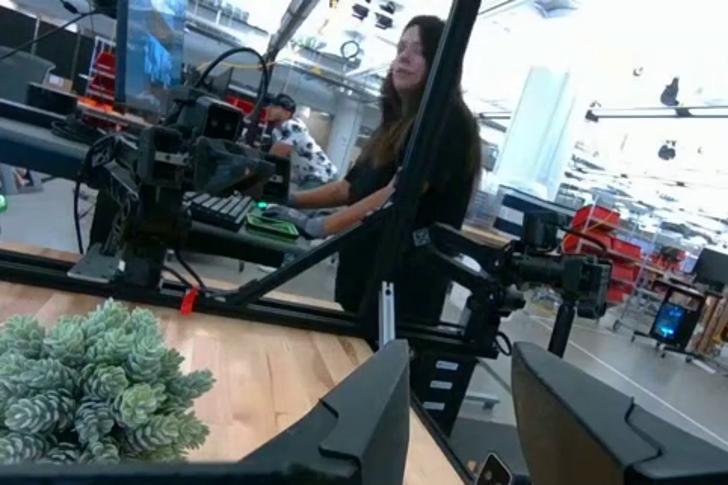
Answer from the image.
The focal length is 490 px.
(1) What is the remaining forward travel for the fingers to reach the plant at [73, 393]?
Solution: 0.135 metres
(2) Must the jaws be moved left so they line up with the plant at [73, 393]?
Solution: Yes
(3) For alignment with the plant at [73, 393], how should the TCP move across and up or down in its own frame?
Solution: Left by 0.204 metres, down by 0.099 metres
